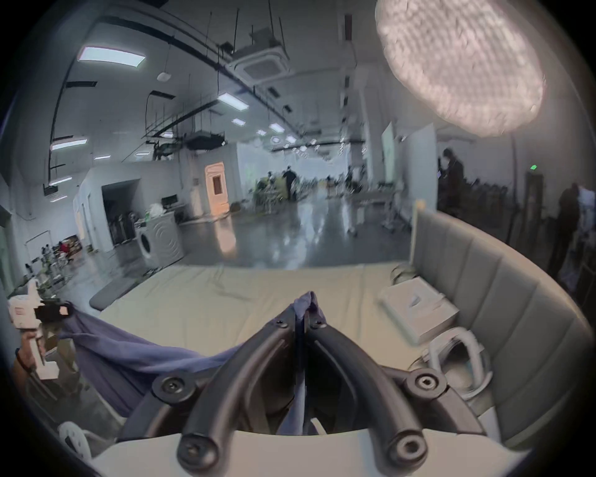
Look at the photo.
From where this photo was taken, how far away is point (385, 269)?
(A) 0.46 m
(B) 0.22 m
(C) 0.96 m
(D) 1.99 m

C

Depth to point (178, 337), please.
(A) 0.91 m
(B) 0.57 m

B

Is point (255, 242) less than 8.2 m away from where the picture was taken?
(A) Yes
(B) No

A

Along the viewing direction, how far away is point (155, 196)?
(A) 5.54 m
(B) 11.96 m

A

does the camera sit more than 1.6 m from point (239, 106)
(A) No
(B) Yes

B

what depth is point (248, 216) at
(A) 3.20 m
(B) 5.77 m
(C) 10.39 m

B

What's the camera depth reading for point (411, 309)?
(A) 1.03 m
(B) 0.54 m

B

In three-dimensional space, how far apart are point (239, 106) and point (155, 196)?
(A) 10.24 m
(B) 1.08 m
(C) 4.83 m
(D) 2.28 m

C

